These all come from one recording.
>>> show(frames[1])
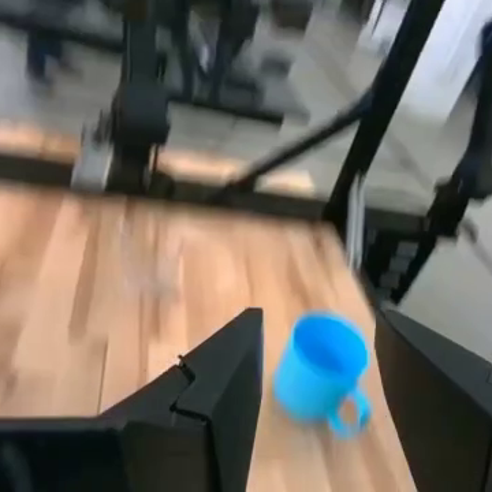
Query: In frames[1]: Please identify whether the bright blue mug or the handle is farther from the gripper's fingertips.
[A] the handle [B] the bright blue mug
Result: A
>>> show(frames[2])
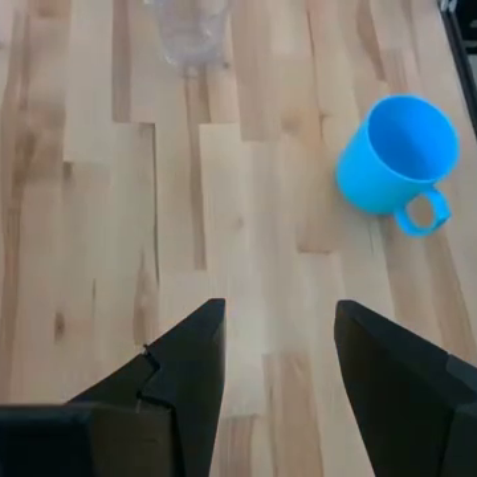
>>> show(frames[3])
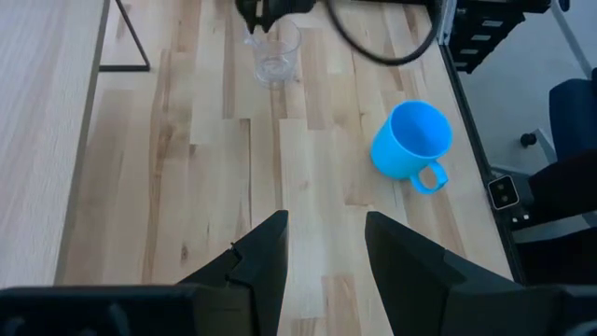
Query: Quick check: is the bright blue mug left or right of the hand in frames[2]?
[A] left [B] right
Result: B
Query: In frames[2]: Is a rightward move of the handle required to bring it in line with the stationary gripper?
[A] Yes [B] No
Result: B
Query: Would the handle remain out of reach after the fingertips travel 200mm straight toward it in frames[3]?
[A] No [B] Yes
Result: B
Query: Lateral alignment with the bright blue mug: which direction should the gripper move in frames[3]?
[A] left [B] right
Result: B
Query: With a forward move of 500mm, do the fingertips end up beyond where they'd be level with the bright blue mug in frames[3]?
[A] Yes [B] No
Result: A
